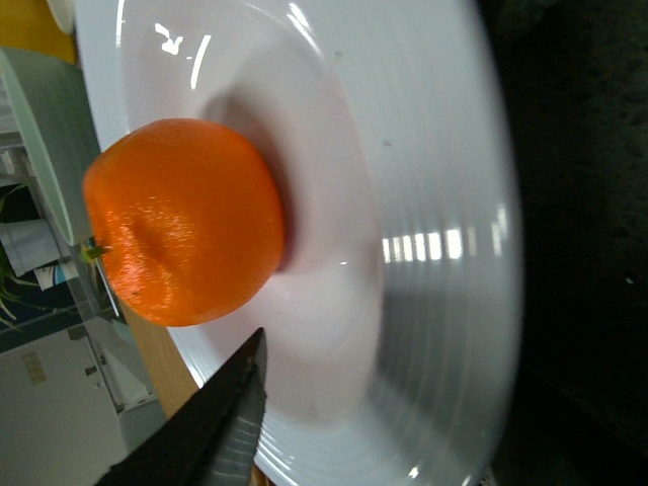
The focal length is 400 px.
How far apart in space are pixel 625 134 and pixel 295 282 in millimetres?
117

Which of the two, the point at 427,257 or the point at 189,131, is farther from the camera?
the point at 189,131

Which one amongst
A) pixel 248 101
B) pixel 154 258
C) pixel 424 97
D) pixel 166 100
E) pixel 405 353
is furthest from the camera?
pixel 166 100

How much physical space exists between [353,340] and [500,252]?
82 mm

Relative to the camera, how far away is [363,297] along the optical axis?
12.8 centimetres

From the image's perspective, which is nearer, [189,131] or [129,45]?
[189,131]

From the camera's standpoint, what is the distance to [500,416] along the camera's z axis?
68 millimetres

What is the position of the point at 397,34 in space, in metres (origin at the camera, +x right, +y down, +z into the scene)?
(0.011, -0.033, 0.062)

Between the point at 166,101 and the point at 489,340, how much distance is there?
165mm

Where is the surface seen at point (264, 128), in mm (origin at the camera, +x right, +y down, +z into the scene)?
(-21, -43, 143)

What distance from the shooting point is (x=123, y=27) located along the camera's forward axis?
15.5 centimetres

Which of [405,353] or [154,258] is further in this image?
[154,258]

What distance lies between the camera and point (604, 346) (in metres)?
0.079

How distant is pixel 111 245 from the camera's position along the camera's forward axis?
0.127 m

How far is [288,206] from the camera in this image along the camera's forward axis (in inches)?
5.81

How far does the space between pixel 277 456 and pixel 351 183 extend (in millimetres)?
107

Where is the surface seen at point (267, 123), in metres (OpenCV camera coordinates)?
(-0.020, -0.044, 0.141)

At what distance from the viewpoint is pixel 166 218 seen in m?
0.119

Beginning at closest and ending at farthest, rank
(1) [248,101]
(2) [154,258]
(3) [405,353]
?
1. (3) [405,353]
2. (2) [154,258]
3. (1) [248,101]

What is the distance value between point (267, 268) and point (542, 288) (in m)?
0.088

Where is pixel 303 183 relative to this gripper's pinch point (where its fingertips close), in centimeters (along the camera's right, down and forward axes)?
(-1.5, -4.4, 3.5)

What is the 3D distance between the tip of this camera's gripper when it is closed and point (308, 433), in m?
0.053

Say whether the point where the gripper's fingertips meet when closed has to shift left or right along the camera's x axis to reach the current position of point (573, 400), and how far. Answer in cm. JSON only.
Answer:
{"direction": "right", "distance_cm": 4.7}

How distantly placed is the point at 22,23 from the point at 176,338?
27.6cm

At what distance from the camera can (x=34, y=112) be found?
0.736 feet

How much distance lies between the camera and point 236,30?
136 mm

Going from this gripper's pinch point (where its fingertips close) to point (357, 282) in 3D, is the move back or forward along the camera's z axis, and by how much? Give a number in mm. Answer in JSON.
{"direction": "forward", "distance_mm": 27}
